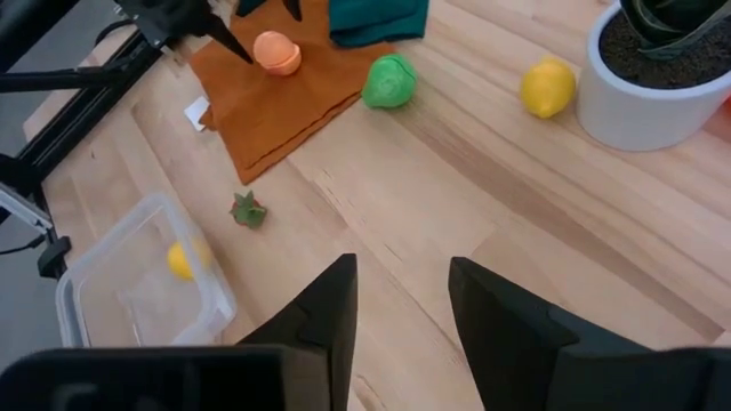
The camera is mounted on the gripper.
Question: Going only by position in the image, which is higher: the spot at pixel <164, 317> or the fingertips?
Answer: the fingertips

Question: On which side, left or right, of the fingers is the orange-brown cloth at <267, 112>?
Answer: left

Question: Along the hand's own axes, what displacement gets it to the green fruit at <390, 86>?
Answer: 1.6 centimetres right, 4.1 centimetres up, 28.9 centimetres forward

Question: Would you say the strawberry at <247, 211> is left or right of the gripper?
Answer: left

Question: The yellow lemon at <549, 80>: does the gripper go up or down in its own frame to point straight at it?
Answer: up

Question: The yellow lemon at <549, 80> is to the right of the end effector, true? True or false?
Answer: true

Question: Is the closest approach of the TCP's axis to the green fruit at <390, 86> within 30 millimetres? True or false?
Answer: false

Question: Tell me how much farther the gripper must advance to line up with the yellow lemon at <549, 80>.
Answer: 22.7 centimetres

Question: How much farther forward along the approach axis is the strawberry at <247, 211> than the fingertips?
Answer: 27.3 centimetres

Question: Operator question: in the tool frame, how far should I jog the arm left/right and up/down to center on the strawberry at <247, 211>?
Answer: 13.3 centimetres left, 8.5 centimetres down

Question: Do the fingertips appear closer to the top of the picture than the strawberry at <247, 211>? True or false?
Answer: false

